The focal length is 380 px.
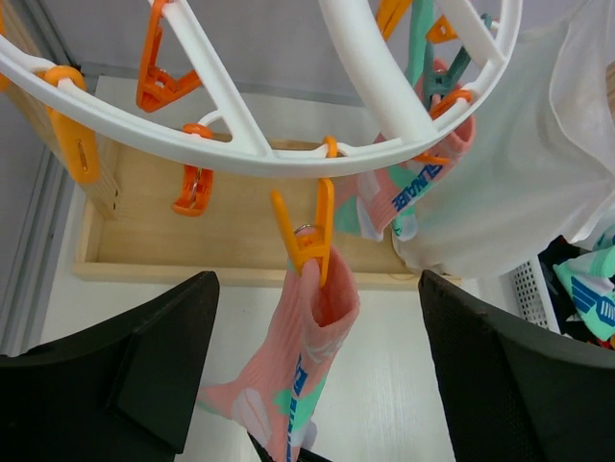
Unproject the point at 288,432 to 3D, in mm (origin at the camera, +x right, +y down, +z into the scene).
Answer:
(-14, 117, 217)

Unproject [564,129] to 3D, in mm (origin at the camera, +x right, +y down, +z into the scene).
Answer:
(233, -94, 343)

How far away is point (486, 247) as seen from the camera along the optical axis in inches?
17.45

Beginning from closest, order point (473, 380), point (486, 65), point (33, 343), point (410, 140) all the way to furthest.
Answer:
point (473, 380)
point (410, 140)
point (486, 65)
point (33, 343)

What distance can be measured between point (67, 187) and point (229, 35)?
356mm

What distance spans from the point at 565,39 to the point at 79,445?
47.6 centimetres

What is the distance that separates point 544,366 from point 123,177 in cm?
63.0

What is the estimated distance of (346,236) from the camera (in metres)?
0.63

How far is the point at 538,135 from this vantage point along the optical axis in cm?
39.2

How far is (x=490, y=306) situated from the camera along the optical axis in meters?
0.10

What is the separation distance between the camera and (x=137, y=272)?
0.50 m

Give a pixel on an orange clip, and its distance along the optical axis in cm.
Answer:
(310, 236), 16.6 cm

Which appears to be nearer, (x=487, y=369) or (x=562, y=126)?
(x=487, y=369)

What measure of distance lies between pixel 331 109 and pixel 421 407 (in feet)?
1.78

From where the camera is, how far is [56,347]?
7.7 centimetres

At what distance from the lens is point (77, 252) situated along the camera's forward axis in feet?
1.61

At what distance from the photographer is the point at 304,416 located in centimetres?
20.6

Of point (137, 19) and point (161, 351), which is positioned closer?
point (161, 351)

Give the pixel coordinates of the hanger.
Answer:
[240,154]
